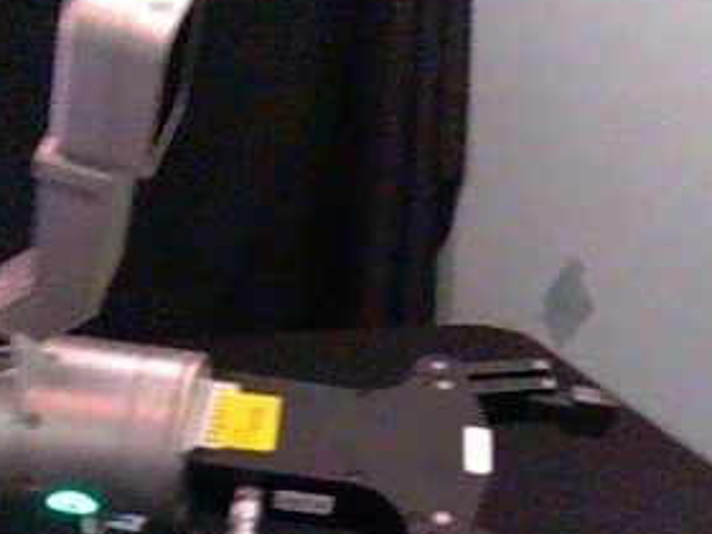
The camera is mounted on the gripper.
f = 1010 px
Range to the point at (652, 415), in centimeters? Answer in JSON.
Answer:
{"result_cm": 69}
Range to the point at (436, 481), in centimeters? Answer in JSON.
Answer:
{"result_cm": 31}
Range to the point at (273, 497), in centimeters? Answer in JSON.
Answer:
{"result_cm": 32}
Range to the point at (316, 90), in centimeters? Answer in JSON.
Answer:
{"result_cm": 92}
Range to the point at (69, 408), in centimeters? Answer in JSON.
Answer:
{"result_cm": 31}
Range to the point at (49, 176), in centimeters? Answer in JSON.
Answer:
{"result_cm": 25}
